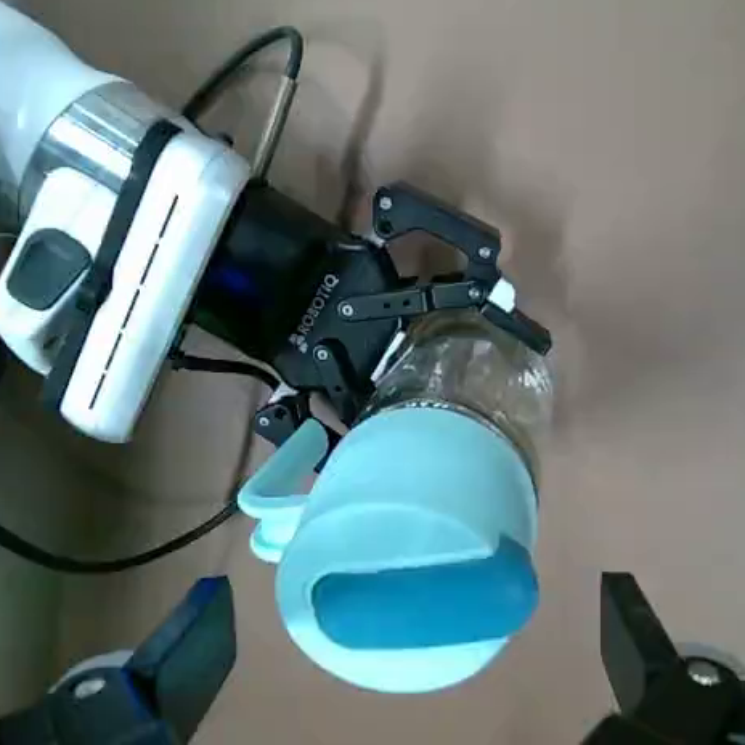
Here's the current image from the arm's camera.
Find the left/right offset of the light-blue lid at column 408, row 561 relative to the tips of the gripper. Answer in a sentence.
The side-to-side move that centers the gripper on the light-blue lid at column 408, row 561 is 2 mm left.
Wrist camera view: which way, up or down, to aim the gripper at the light-blue lid at column 408, row 561? Answer in a sentence.
To line up on the light-blue lid at column 408, row 561, the camera view shows the gripper should go up.
